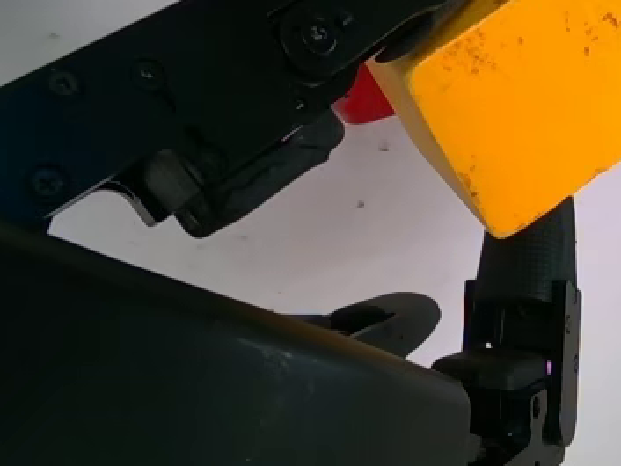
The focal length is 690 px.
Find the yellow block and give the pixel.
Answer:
(535,76)

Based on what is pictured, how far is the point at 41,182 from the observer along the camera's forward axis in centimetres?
7.5

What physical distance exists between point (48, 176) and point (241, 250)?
0.20 m

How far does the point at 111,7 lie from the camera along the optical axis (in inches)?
8.39

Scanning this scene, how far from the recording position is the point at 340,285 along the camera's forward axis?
0.30m

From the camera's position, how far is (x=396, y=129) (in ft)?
0.89

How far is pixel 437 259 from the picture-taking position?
31.9cm

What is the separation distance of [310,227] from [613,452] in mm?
353

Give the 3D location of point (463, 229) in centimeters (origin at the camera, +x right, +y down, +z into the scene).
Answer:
(7.1, -0.2, 31.5)

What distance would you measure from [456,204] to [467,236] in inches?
0.82

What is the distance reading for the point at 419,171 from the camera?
0.942 feet

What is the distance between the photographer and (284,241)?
0.921 ft

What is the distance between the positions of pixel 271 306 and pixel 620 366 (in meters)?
0.27

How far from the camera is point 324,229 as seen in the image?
0.28m

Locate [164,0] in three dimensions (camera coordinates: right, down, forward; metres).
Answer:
(-0.044, -0.071, 0.217)
